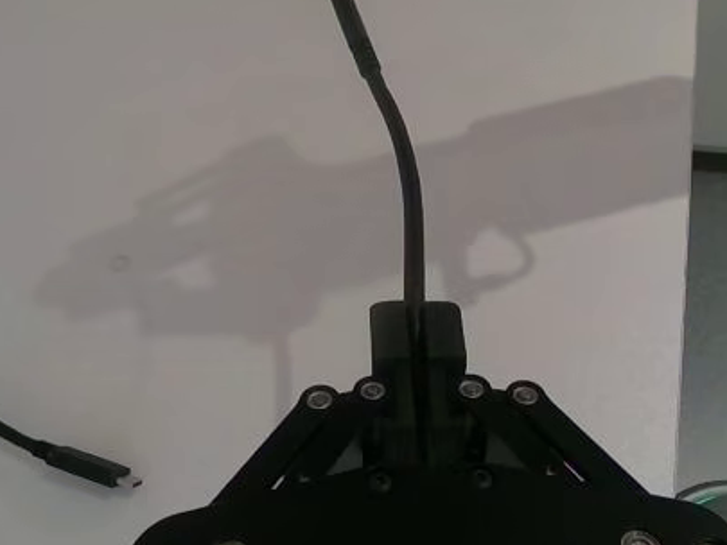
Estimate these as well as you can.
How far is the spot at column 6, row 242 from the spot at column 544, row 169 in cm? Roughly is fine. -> about 24cm
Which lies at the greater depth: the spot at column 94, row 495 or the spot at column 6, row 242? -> the spot at column 6, row 242
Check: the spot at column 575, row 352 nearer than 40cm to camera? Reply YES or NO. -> YES
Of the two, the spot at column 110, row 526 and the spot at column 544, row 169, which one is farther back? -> the spot at column 544, row 169
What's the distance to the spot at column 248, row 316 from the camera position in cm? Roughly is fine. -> about 29cm
